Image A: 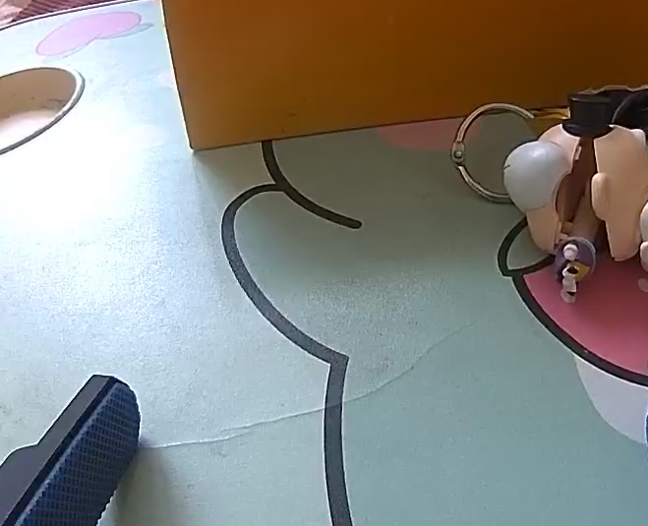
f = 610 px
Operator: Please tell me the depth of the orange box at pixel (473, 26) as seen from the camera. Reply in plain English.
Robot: From the lens, the orange box at pixel (473, 26) is about 16.7 cm away.
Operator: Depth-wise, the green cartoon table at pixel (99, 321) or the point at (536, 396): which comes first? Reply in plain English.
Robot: Of the two, the green cartoon table at pixel (99, 321) and the point at (536, 396), the one nearest the camera is the point at (536, 396).
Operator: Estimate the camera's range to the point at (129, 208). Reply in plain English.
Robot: The z-distance from the camera to the point at (129, 208) is 16.9 cm.
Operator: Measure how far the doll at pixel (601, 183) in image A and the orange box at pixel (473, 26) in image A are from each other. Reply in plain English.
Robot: Taking depth into account, the doll at pixel (601, 183) in image A and the orange box at pixel (473, 26) in image A are 7.1 cm apart.
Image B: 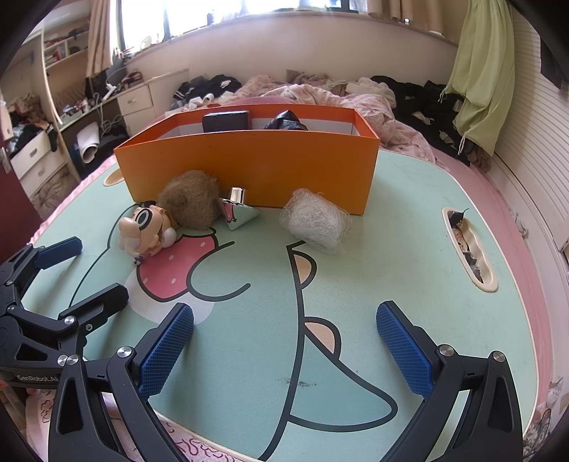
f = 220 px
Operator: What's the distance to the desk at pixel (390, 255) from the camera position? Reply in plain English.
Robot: The desk at pixel (390, 255) sits 14.6 cm from the camera.
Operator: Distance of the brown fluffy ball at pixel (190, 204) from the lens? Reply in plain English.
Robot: The camera sees the brown fluffy ball at pixel (190, 204) at a depth of 14.7 cm.
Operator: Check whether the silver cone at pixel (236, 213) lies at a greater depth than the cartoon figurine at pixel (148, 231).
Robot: Yes.
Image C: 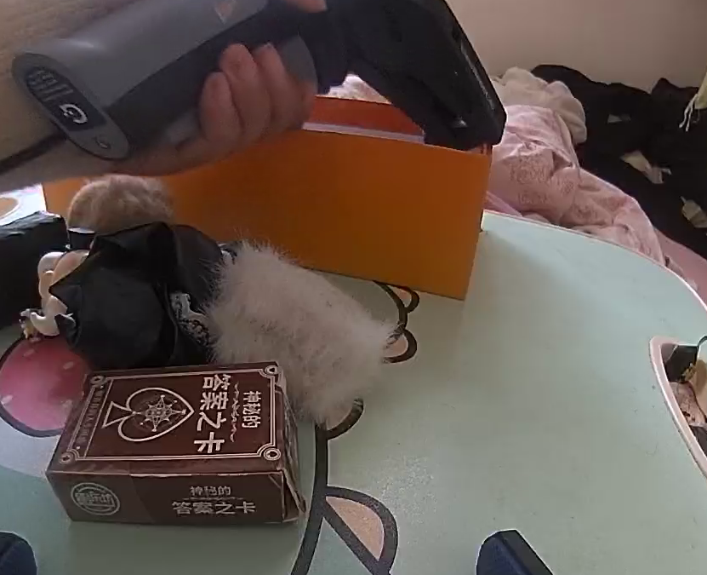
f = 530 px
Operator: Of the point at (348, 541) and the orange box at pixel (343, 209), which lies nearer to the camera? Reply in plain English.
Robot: In this photo, of the point at (348, 541) and the orange box at pixel (343, 209), the one closer to the camera is the point at (348, 541).
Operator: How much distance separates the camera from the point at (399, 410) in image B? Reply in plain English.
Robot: From the lens, the point at (399, 410) in image B is about 7.3 cm away.
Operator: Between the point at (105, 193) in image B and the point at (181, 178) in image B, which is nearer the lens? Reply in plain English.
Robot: For the point at (181, 178) in image B versus the point at (105, 193) in image B, closer to the camera is the point at (181, 178) in image B.
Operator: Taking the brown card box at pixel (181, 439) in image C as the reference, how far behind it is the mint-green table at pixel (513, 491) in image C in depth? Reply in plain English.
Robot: Taking the brown card box at pixel (181, 439) in image C as the reference, the mint-green table at pixel (513, 491) in image C is farther away by 2.4 cm.
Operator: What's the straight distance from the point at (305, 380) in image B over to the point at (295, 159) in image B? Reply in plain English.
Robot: The real-world distance between the point at (305, 380) in image B and the point at (295, 159) in image B is approximately 13.6 cm.
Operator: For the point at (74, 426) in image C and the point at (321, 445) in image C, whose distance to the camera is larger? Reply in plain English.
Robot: Looking at the point at (74, 426) in image C and the point at (321, 445) in image C, the one further back is the point at (321, 445) in image C.
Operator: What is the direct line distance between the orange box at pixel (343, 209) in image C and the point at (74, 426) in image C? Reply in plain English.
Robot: A string stretched from the orange box at pixel (343, 209) in image C to the point at (74, 426) in image C would measure 13.5 cm.
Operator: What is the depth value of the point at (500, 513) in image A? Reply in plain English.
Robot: Seen from the camera, the point at (500, 513) in image A lies at a depth of 10.0 cm.
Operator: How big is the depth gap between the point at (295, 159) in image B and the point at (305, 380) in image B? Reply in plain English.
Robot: Compared with the point at (305, 380) in image B, the point at (295, 159) in image B is farther from the lens by 5.5 cm.
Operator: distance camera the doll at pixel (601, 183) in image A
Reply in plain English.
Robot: The camera sees the doll at pixel (601, 183) in image A at a depth of 12.4 cm.
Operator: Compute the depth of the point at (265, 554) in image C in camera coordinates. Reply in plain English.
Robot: The z-distance from the camera to the point at (265, 554) in image C is 10.9 cm.
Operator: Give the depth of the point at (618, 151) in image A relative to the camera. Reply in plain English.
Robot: The point at (618, 151) in image A lies at roughly 12.4 cm from the camera.
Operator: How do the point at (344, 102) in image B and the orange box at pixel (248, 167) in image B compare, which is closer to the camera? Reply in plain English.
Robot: Comparing the point at (344, 102) in image B and the orange box at pixel (248, 167) in image B, the smaller distance from the camera belongs to the orange box at pixel (248, 167) in image B.
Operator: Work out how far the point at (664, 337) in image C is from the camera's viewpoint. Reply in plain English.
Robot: The scene depth at the point at (664, 337) in image C is 22.5 cm.
